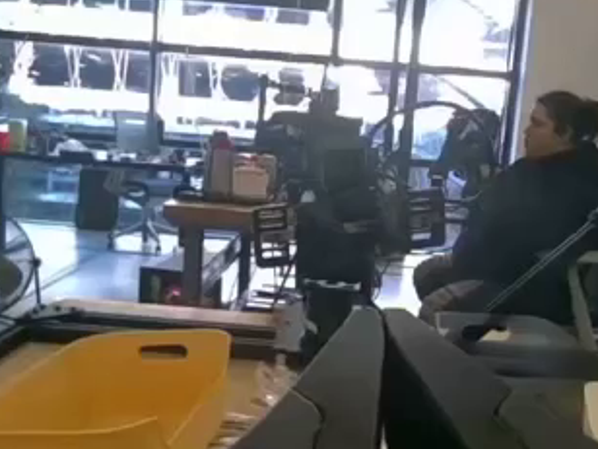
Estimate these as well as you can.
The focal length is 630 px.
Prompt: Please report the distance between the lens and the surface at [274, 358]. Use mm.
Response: 758 mm.

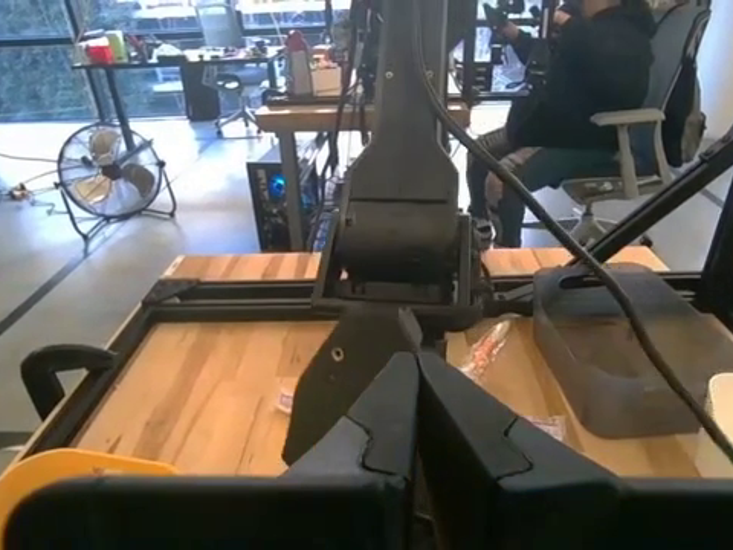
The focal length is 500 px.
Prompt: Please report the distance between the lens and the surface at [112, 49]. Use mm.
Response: 3581 mm.

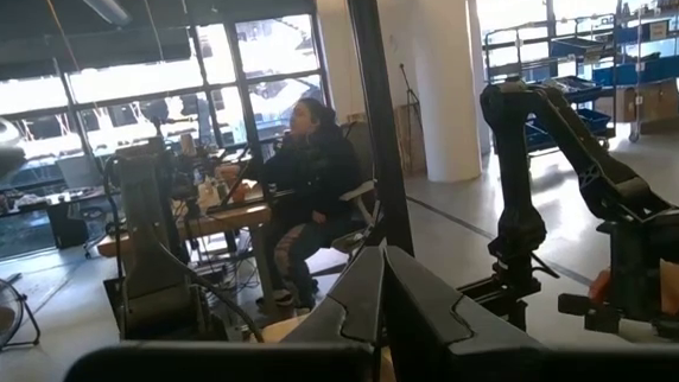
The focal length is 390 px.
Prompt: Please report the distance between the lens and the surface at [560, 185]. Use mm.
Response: 3881 mm.

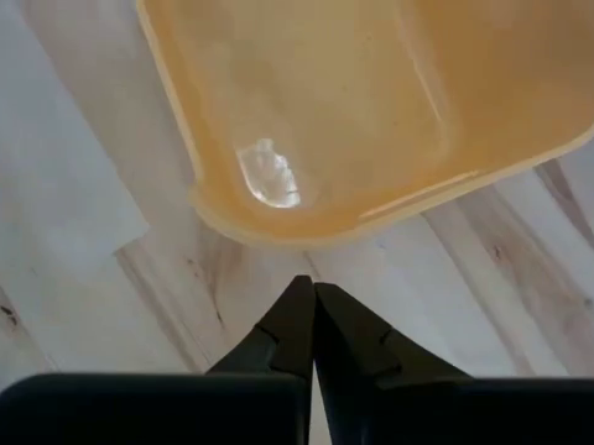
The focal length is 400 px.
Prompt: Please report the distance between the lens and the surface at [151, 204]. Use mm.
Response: 185 mm.

